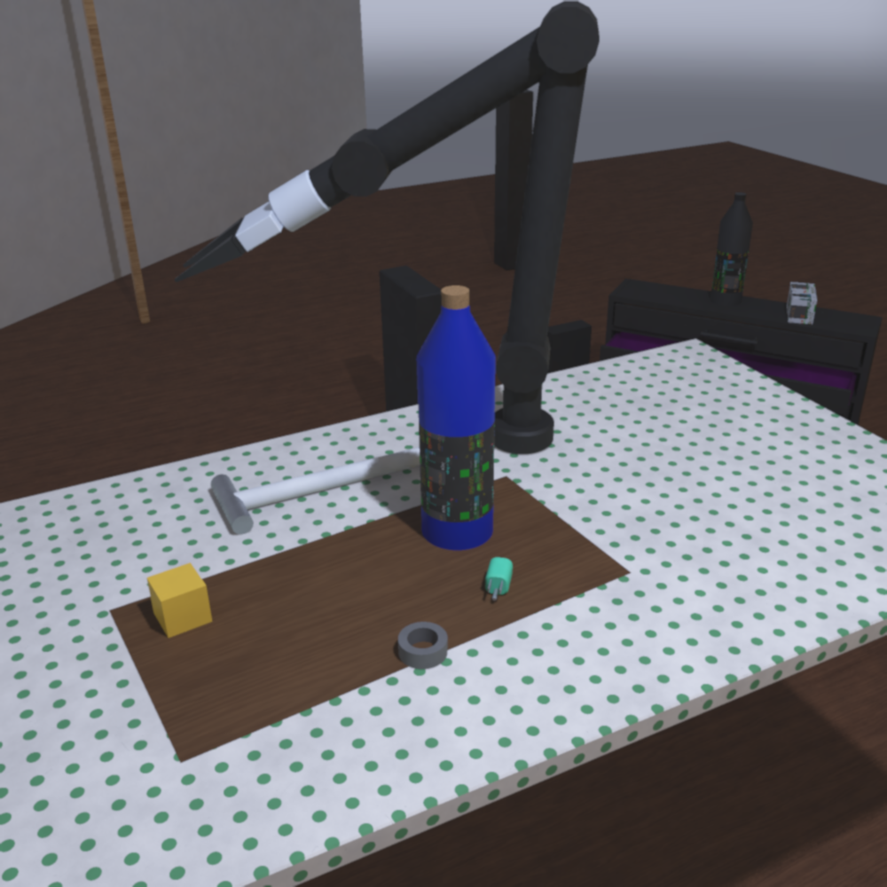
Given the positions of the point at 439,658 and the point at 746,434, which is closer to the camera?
the point at 439,658

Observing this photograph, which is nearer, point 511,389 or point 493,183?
point 511,389

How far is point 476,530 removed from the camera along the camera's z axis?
44.90 inches

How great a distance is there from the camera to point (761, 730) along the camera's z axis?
1.966 metres

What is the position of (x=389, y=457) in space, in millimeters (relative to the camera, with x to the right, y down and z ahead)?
(-72, 19, 1294)

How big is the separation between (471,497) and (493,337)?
8.845 ft

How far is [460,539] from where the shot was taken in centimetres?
113.9

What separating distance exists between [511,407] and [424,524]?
256 mm

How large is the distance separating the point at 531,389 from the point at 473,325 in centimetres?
27.7

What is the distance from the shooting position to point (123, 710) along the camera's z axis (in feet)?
3.043

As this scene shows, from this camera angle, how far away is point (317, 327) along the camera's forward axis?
12.713ft

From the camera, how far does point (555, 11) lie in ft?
3.498

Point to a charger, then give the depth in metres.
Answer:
[498,576], 1.058 metres

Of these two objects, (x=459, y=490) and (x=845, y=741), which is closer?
(x=459, y=490)

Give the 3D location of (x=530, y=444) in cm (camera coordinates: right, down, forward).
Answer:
(12.1, 0.2, 133.4)

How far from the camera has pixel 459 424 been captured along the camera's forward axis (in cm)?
106.3

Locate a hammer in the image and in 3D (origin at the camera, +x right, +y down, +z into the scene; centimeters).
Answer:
[302,485], at (-18.2, 5.5, 124.4)

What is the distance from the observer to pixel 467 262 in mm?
4555

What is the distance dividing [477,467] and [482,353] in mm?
136
